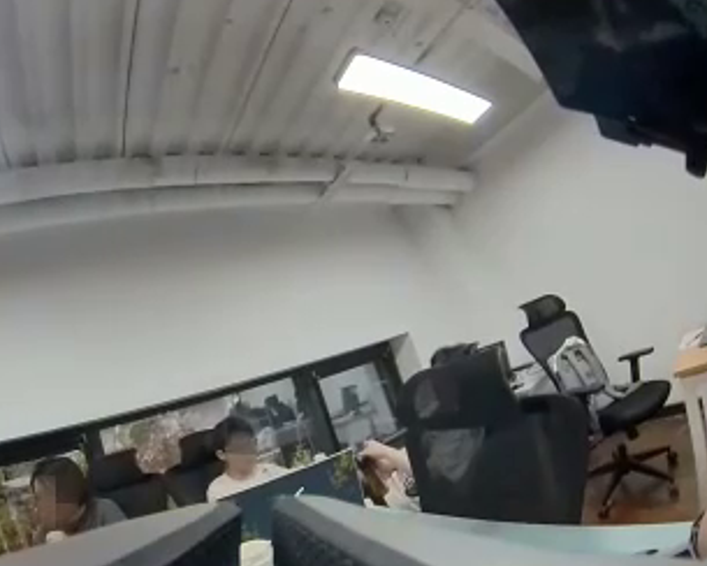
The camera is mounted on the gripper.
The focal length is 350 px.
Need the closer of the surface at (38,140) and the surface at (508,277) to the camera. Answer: the surface at (38,140)
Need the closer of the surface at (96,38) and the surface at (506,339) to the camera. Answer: the surface at (96,38)
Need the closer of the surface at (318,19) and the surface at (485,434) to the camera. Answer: the surface at (485,434)
